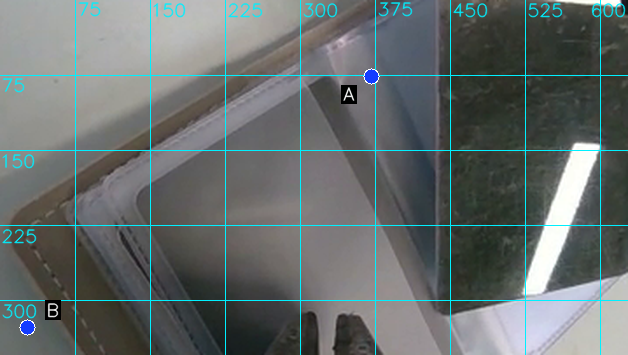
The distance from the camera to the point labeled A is 7.0 inches.
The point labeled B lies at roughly 5.2 inches from the camera.
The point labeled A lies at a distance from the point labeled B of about 3.7 inches.
